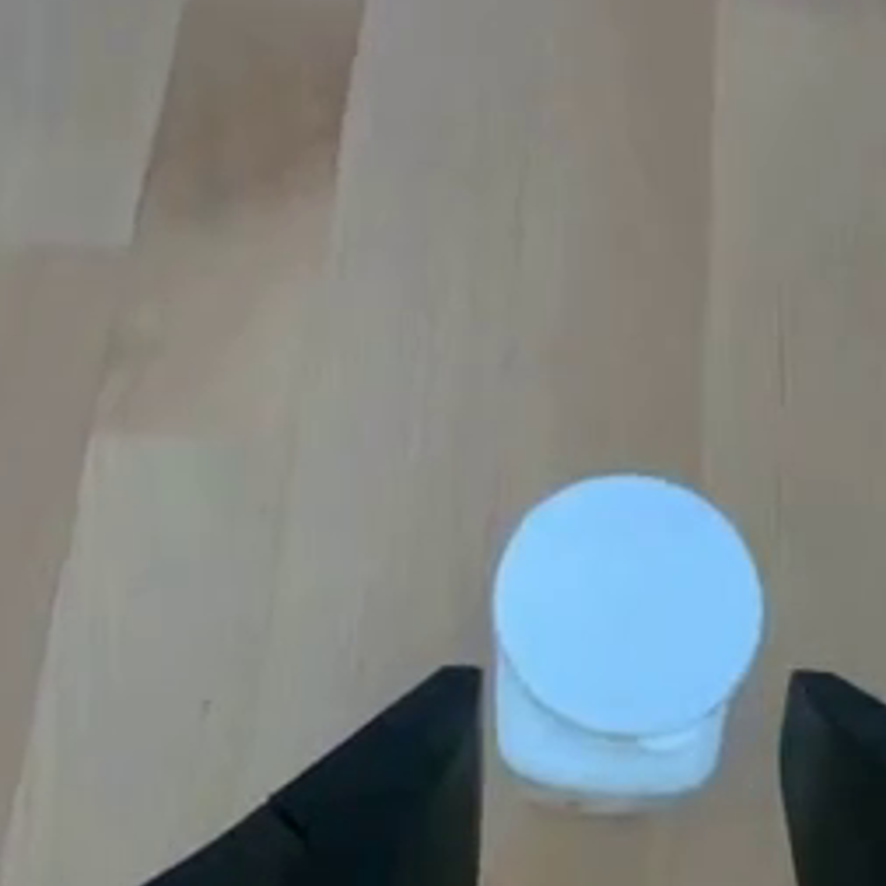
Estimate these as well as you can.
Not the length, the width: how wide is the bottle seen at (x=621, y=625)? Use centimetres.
Somewhere near 3.8cm.
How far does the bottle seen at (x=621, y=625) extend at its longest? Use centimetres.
Approximately 5.4cm.
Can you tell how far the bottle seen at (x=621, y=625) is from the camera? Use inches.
Somewhere near 6.4in.
